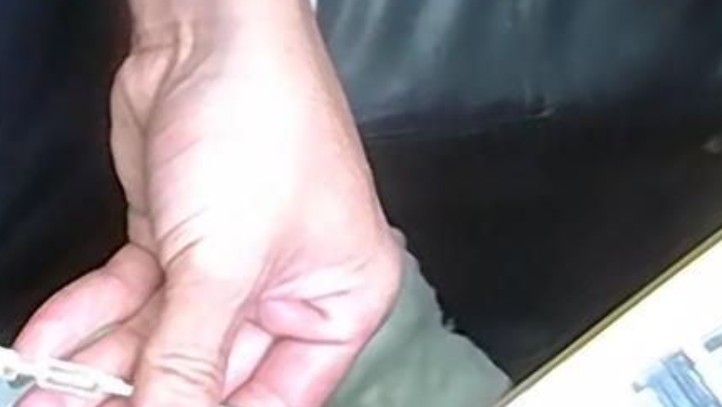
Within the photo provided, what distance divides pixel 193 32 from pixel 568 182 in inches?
22.51

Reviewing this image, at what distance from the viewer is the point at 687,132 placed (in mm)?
745

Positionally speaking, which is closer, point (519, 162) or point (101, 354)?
point (101, 354)

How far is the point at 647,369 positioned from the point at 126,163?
0.151 metres

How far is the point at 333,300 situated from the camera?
0.941 feet

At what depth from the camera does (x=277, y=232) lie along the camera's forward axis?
10.41 inches

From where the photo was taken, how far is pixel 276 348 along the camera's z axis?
0.291m

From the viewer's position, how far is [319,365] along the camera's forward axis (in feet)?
0.946

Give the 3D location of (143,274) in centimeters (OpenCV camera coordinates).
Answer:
(-6.4, 2.1, 30.0)

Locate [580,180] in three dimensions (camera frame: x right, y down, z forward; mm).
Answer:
(162, -17, 803)

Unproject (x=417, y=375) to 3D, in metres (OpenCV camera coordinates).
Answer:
(0.027, 0.086, 0.521)

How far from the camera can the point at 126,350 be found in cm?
28.7

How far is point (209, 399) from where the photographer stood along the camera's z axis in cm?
27.0

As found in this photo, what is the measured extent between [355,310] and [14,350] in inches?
3.74

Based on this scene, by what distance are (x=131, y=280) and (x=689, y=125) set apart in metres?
0.537

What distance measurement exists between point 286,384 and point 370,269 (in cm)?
4.0

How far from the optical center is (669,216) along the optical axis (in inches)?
30.71

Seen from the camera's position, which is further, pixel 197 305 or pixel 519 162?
pixel 519 162

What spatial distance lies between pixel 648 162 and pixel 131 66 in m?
0.556

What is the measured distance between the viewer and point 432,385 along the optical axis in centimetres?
52.1

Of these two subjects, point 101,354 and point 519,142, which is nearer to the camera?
point 101,354
